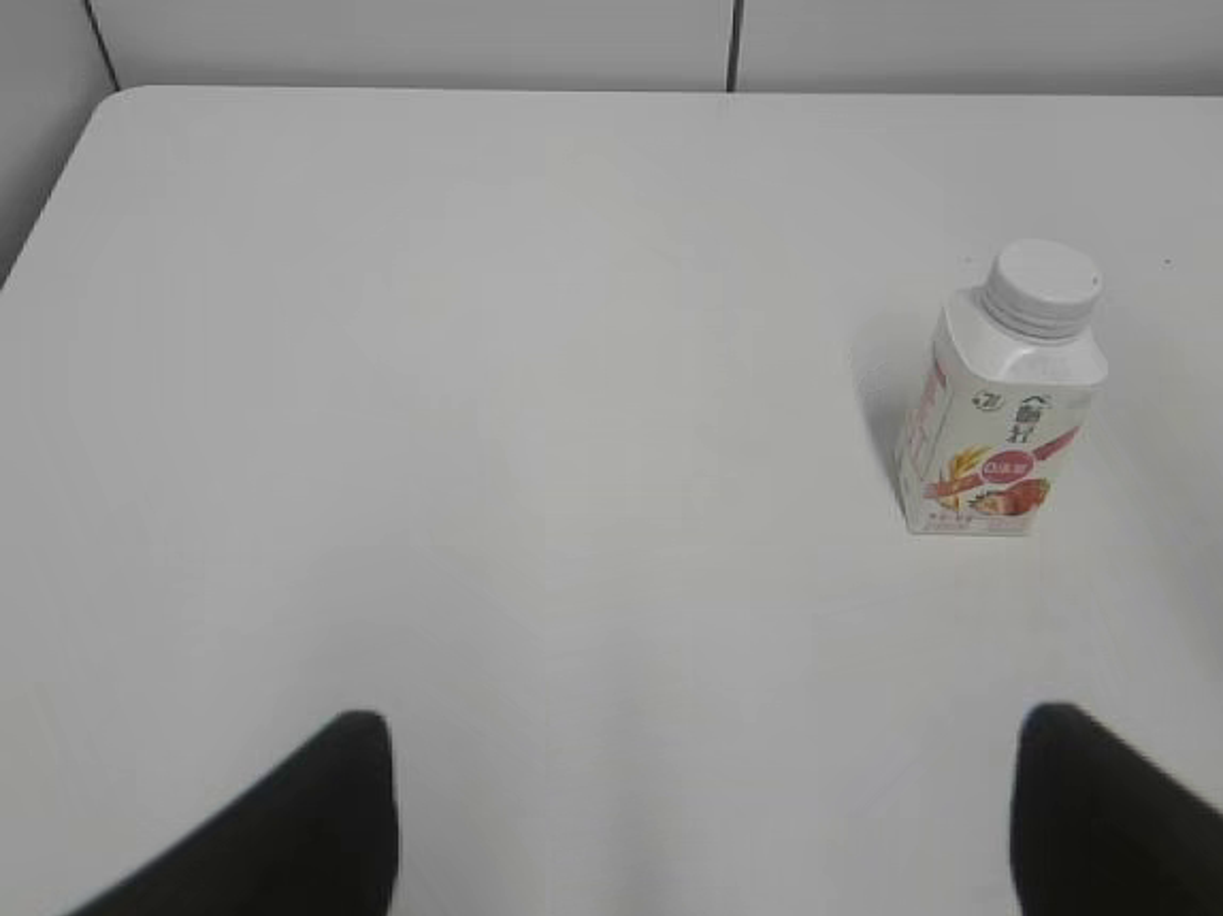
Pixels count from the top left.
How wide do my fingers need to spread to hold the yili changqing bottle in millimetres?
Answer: 61 mm.
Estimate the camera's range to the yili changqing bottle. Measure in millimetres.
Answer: 404 mm.
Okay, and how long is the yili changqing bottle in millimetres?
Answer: 125 mm.
